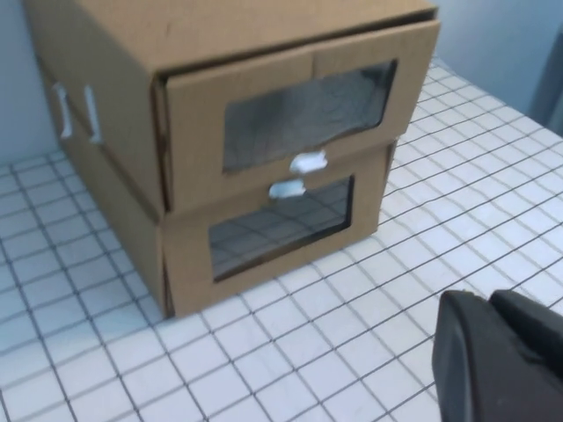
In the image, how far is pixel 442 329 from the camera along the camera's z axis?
11.4cm

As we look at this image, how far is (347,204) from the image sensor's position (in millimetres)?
605

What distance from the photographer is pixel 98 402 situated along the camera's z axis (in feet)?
1.576

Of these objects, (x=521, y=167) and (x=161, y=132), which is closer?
(x=161, y=132)

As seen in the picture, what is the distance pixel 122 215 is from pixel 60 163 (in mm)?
237

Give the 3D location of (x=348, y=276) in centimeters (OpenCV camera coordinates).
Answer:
(7.3, 6.8, 59.9)

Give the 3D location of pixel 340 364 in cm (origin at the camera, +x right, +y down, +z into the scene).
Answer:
(5.5, 14.2, 51.5)

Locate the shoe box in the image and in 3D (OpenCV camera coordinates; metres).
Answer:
(299, 115), at (0.014, -0.087, 0.461)

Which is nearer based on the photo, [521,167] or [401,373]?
[401,373]

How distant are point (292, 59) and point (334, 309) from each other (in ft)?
0.900

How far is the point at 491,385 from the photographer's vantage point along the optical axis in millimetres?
80

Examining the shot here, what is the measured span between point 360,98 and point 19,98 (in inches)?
17.21

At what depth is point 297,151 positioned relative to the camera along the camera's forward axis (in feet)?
1.589

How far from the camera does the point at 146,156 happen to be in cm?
42.1

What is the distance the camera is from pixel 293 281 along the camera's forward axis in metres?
0.590

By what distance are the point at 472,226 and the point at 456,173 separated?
0.358 feet

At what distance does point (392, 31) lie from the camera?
44.6 cm

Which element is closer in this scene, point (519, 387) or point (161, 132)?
point (519, 387)
